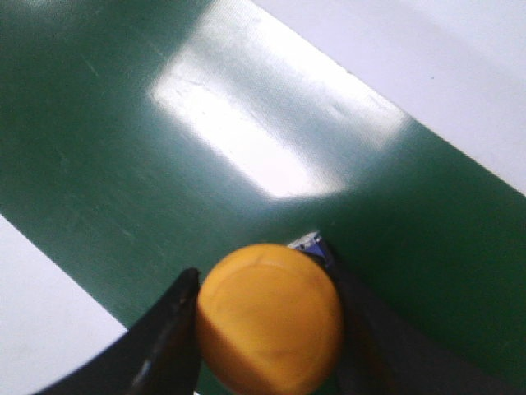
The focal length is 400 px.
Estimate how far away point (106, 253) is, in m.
0.18
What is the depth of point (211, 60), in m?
0.18
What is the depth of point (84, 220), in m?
0.19
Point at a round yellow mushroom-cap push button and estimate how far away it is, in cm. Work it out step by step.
Location: (269, 325)
Edge pixels: (196, 319), (342, 319)
Span in pixels = 342 - 196 = 146 px
True span ≈ 3.3 cm
Depth = focal length * true span / span in pixels = 400 * 3.3 / 146 = 9.0 cm
